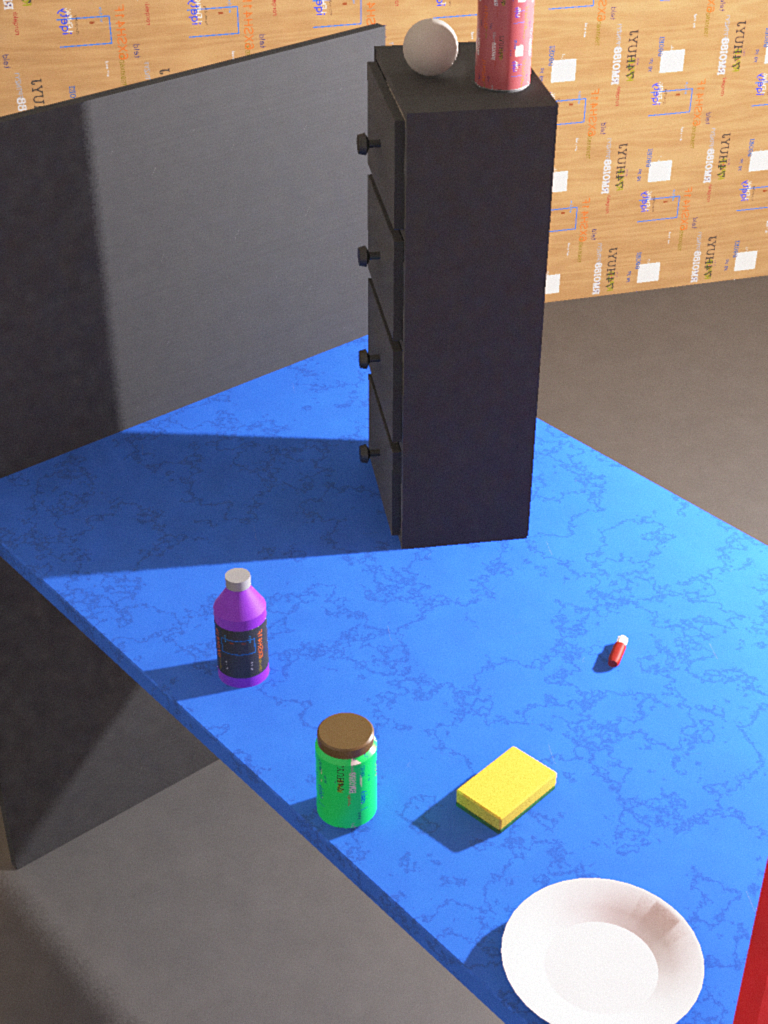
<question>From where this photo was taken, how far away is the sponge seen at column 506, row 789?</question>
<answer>I'd say 5.5 feet.</answer>
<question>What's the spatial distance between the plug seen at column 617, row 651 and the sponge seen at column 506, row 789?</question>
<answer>That's roughly 1.0 feet.</answer>
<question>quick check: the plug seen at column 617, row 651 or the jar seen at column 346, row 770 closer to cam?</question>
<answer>Going with the jar.</answer>
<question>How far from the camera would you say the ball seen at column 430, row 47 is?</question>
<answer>Close to 5.9 feet.</answer>
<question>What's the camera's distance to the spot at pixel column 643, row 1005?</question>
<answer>The spot at pixel column 643, row 1005 sits about 4.8 feet away.</answer>
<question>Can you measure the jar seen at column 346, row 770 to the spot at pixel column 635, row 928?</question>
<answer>1.1 feet or so.</answer>
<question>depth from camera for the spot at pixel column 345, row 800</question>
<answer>Its depth is about 5.3 feet.</answer>
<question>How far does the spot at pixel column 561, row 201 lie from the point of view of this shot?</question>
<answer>It's roughly 14.0 feet from the lens.</answer>
